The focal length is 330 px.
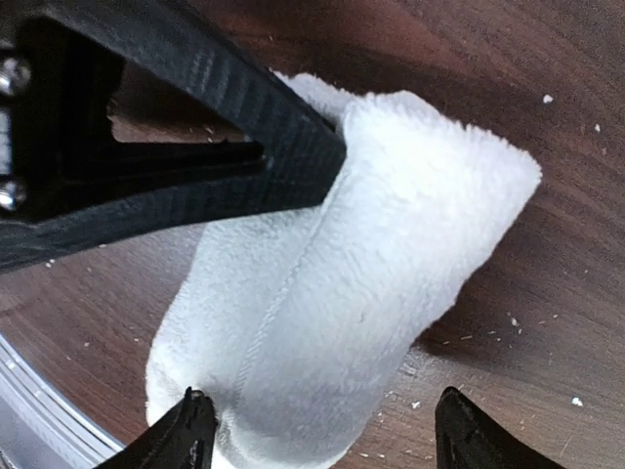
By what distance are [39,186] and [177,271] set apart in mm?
80

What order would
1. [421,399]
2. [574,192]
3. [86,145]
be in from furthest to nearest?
[421,399] > [574,192] > [86,145]

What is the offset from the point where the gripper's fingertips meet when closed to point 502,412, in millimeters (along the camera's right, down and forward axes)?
(76, 21, 17)

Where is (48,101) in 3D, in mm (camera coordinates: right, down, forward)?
(-49, -24, 43)

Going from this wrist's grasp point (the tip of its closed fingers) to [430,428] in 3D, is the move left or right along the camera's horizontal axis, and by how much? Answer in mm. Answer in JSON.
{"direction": "right", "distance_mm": 46}

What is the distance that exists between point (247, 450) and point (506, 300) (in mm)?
98

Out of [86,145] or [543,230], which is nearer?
[86,145]

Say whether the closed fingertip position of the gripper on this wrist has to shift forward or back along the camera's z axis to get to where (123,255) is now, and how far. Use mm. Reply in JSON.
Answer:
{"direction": "forward", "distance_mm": 37}

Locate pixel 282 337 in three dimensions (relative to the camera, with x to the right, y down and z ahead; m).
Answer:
(-0.009, 0.026, 0.081)

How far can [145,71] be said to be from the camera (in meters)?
0.11

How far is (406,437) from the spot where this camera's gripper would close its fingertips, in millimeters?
58

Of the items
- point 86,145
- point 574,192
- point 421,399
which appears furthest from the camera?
point 421,399

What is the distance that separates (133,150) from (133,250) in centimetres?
6.8

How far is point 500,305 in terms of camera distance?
100 millimetres

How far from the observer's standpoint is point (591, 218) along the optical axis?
0.282 feet

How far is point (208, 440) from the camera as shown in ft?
0.29

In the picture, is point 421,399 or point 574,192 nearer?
point 574,192

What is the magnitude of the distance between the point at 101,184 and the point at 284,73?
0.07 m

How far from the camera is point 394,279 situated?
0.244 feet

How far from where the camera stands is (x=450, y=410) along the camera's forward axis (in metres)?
0.08

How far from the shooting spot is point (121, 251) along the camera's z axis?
129mm

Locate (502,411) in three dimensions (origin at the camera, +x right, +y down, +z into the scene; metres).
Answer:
(0.077, 0.075, 0.109)

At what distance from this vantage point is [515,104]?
84 millimetres

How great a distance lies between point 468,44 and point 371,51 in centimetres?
3.1

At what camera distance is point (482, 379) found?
108 mm

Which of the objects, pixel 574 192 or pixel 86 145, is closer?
pixel 86 145

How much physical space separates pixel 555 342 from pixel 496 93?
92mm
